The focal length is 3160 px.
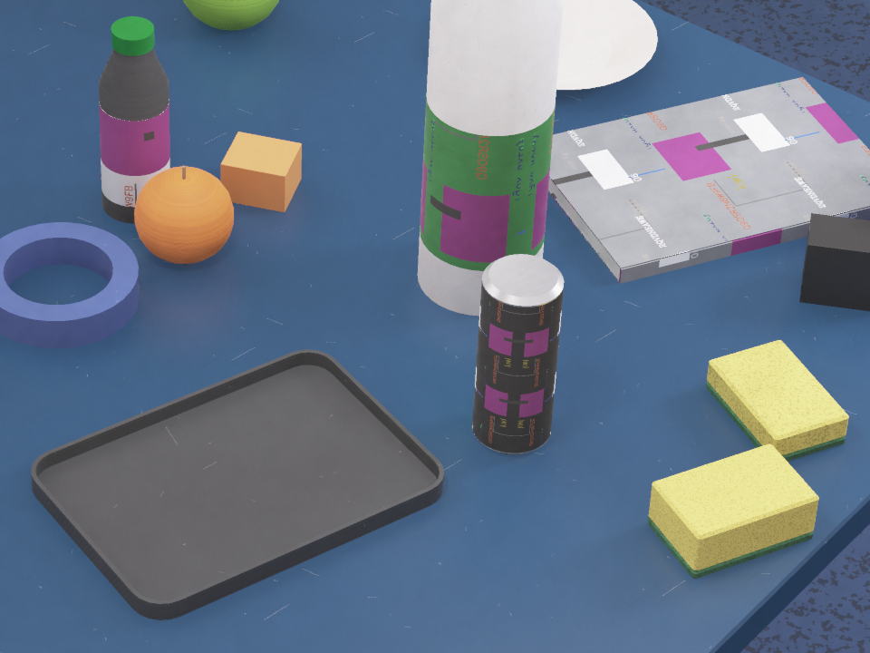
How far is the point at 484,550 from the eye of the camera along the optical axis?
202.7 centimetres

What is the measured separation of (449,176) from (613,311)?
16.6cm

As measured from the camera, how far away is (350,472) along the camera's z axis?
2076 mm

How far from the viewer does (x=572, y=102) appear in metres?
2.42

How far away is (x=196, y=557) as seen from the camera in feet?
6.58

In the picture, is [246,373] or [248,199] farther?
[248,199]

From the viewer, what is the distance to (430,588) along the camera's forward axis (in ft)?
6.56

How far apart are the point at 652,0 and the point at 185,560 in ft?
5.78

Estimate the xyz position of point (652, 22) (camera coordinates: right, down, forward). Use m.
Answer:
(0.171, -0.239, 2.479)

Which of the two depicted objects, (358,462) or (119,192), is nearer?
(358,462)

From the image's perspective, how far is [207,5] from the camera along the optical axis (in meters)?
2.44

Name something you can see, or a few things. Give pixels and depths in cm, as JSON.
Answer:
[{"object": "sponge", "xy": [777, 401], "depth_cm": 211.6}]

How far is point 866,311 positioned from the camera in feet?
7.34

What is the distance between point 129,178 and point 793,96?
52.4cm

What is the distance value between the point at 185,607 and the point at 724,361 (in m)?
0.42

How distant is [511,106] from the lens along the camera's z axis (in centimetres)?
210.2

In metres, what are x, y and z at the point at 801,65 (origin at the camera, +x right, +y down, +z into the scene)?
(0.412, -0.293, 3.544)

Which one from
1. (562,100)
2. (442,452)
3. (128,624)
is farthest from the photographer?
(562,100)
